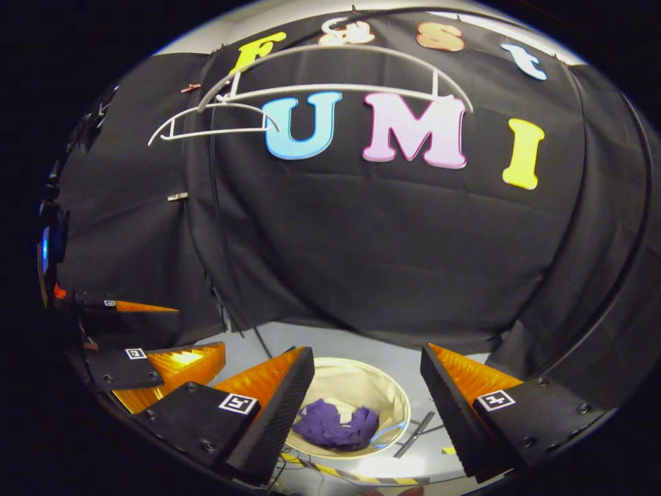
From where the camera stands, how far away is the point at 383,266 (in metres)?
0.846

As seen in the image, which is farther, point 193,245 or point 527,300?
point 193,245

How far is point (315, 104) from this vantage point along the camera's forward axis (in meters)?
0.636

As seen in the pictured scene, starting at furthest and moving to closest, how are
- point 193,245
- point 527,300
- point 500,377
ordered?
point 193,245
point 527,300
point 500,377

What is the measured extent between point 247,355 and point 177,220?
952 mm

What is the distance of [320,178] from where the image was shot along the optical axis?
76.7 cm

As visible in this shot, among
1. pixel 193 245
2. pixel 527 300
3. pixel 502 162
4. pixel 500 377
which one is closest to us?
pixel 500 377

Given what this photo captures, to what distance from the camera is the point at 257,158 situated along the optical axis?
0.826 m

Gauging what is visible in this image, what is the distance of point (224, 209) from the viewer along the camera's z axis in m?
0.954

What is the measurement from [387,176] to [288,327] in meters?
1.109

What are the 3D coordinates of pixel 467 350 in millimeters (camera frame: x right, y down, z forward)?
(704, 623, 883)

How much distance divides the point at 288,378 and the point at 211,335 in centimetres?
148.7

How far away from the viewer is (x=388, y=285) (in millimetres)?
882

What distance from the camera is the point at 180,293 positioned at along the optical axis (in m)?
1.059

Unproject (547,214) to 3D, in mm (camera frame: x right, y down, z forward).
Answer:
(820, -160, 529)

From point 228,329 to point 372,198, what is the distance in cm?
129.7

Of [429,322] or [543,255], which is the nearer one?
[543,255]

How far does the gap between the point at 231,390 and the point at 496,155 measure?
0.859 metres

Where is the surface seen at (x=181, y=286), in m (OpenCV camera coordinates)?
(-0.882, 0.238, 1.056)

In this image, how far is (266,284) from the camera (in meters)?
1.120

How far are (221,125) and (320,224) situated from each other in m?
0.719

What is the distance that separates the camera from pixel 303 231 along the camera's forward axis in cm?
89.8

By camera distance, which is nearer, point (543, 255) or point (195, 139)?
point (543, 255)
